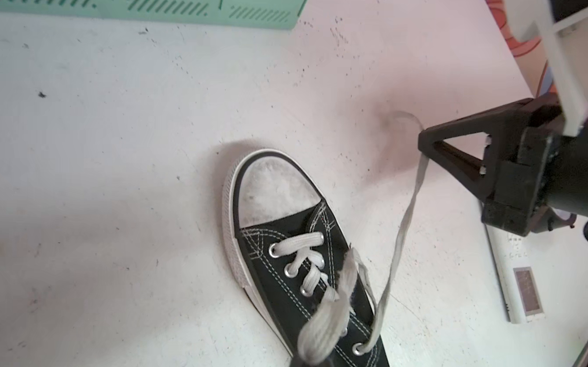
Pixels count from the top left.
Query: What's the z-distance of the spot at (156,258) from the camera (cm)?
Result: Around 19.8 centimetres
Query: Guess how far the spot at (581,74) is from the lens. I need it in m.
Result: Around 0.170 metres
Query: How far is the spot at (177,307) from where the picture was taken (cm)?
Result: Around 19.2 centimetres
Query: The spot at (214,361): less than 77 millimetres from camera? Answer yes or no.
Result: No
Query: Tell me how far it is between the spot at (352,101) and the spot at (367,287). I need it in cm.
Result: Around 18.5 centimetres
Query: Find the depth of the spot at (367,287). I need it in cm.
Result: Around 23.6 centimetres
